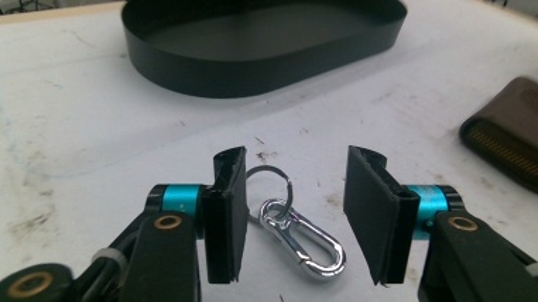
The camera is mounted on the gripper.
Input: Does the right side of the frame lie nearer to the brown pouch than the left side does?
Output: Yes.
Input: If this camera image were flipped horizontally once, which side of the brown pouch would the metal clip be on: left or right?
Output: Right.
Input: If a waterline drawn on the image rose steadily from its bottom edge, which of the metal clip or the brown pouch would it reach last?
Output: The brown pouch.
